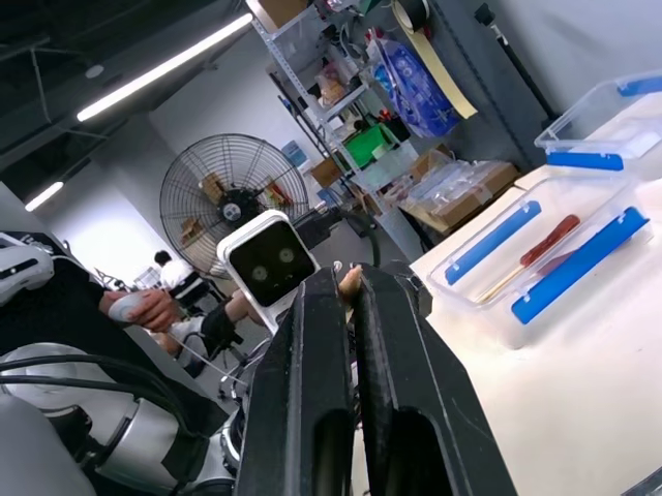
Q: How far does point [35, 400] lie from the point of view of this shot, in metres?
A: around 0.280 metres
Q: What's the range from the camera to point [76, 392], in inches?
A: around 11.9 inches
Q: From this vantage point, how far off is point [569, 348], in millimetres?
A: around 346 millimetres
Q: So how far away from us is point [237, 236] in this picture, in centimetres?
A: around 22.5 centimetres
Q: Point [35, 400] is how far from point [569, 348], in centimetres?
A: around 41.8 centimetres
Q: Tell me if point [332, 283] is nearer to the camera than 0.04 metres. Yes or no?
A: no
